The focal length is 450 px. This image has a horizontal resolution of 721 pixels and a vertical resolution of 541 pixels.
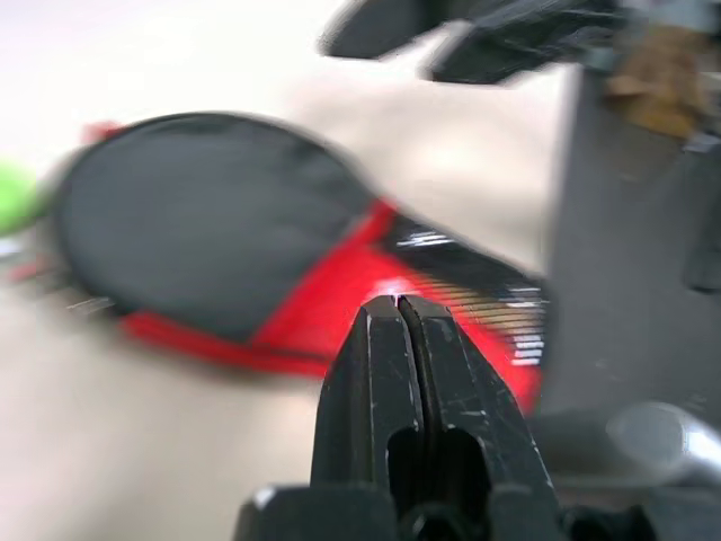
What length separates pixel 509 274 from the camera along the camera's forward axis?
26.7cm

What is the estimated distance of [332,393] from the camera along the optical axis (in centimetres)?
7.0

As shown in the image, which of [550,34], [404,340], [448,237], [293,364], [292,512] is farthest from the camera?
[448,237]

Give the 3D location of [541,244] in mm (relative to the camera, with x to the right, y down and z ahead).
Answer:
(126, -20, 309)

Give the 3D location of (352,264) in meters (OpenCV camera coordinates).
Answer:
(-0.005, -0.005, 0.247)

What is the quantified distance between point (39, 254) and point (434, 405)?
0.729 feet

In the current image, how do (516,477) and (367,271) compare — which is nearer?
(516,477)

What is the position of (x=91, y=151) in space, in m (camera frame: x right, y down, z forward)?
(-0.151, -0.068, 0.248)

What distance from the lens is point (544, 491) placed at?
58mm

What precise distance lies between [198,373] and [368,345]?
0.467ft

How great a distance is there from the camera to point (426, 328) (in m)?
0.077

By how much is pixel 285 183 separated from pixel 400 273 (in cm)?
9.1

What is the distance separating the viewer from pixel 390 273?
24.9 cm

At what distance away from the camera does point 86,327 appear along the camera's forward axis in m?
0.192

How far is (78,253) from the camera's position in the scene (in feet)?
0.689

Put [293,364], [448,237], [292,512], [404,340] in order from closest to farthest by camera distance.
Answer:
[292,512]
[404,340]
[293,364]
[448,237]

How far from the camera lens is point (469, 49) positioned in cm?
14.2

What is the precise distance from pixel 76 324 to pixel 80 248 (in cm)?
4.0

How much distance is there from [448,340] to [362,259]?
177 millimetres

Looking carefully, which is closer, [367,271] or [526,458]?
[526,458]

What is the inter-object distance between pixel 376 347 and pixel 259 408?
13.3cm

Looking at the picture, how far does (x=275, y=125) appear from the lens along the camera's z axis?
1.005 feet
